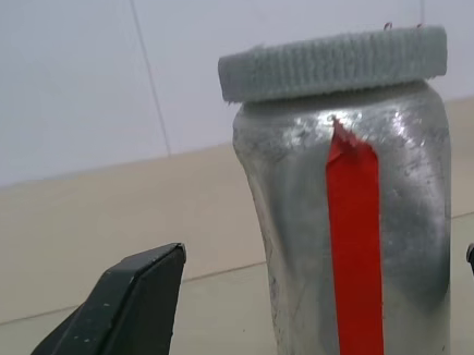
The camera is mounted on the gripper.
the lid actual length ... 2 inches
